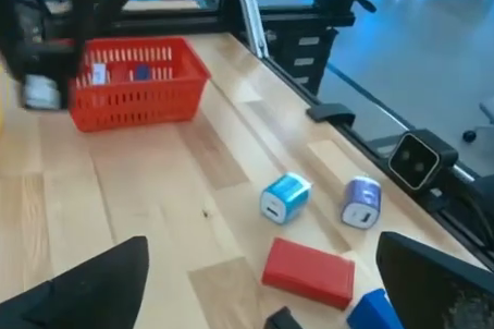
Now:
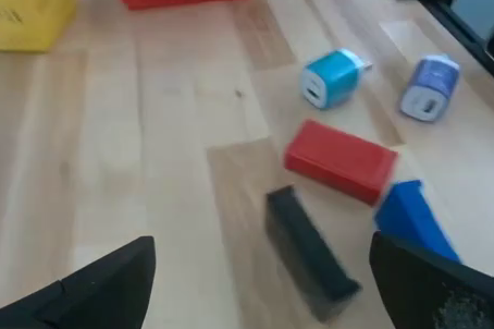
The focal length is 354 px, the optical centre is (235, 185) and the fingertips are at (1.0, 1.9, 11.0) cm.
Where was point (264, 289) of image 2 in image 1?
out of view
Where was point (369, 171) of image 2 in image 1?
[339, 282]
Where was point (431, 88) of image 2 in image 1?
[365, 204]
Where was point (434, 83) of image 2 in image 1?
[367, 200]
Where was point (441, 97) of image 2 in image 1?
[373, 210]
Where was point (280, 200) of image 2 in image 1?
[280, 323]
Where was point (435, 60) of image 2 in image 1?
[362, 180]
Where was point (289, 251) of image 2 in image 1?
out of view
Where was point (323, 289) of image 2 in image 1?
out of view
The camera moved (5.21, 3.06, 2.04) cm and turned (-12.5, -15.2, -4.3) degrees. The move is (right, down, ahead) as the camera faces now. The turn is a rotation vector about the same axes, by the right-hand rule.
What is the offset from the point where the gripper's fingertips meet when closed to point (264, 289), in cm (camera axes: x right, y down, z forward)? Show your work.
In image 1: out of view, so can't triangulate
Depth ≈ 18.5 cm
Right of the camera = (x - centre x) × depth / focal length = (264 - 235) × 18.5 / 354 = 1.5 cm
Down from the camera = (y - centre y) × depth / focal length = (289 - 185) × 18.5 / 354 = 5.4 cm
Offset = (right, down, depth) - fingertips = (1.5, 5.4, 18.5) - (1.0, 1.9, 11.0) = (0.5, 3.5, 7.5) cm
Between the fingers? no
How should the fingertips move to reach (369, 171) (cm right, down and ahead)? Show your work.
In image 1: (339, 282)
Lens distortion: small
Corrected for the turn = (339, 282) rotated by (12.5, 15.2, 4.3) degrees = (440, 220)
Parallax in x = 440 - 369 = 71 px
Pixels from centre = 440 - 235 = 205 px
Depth = (focal length × move right - pixels from centre × move ahead) / parallax = (354 × 5.21 - 205 × 2.04) / 71 = (1844.34 - 418.2) / 71 = 1426.14 / 71 = 20.1 cm
Right of the camera = (x - centre x) × depth / focal length = (369 - 235) × 20.1 / 354 = 7.6 cm
Down from the camera = (y - centre y) × depth / focal length = (171 - 185) × 20.1 / 354 = -0.8 cm
Offset = (right, down, depth) - fingertips = (7.6, -0.8, 20.1) - (1.0, 1.9, 11.0) = (6.6, -2.7, 9.1) cm
Between the fingers? no
